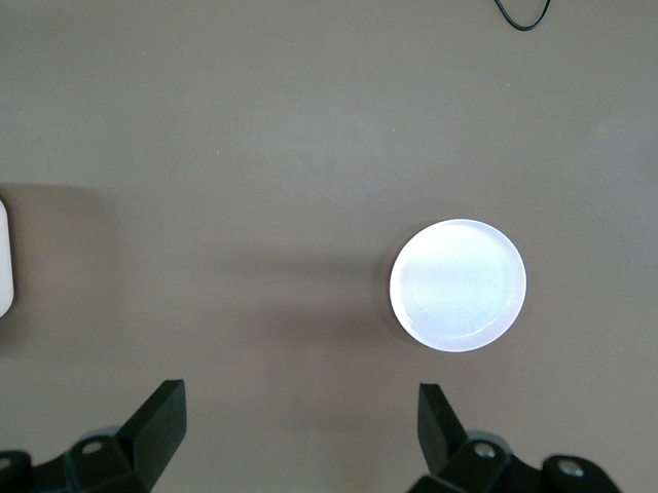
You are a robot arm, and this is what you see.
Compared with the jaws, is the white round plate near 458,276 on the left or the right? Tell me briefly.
I'd say right.
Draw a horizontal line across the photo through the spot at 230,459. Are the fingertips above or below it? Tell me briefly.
The fingertips appear above the spot at 230,459 in the photo.
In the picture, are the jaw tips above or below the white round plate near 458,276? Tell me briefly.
The jaw tips appear below the white round plate near 458,276 in the picture.
